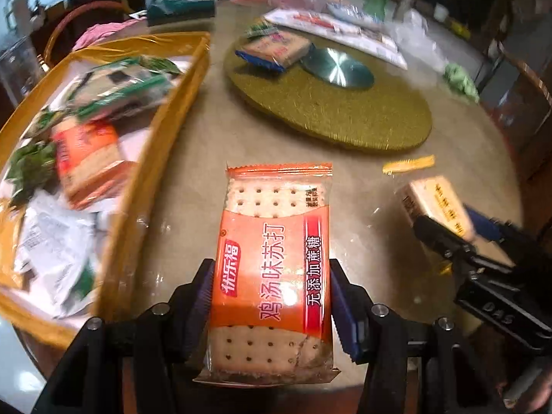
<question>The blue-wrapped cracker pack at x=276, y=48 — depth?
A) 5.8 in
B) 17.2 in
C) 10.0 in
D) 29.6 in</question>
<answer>C)</answer>
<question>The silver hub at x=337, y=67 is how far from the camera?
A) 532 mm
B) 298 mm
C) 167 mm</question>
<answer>B)</answer>
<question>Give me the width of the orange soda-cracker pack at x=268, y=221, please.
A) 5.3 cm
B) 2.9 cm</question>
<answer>A)</answer>
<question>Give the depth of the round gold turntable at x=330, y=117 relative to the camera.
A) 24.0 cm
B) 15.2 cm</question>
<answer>A)</answer>
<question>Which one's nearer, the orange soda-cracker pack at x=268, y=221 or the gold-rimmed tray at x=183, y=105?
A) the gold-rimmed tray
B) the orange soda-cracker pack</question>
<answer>B)</answer>
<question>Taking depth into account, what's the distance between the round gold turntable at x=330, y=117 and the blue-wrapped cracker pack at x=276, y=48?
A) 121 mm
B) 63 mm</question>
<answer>A)</answer>
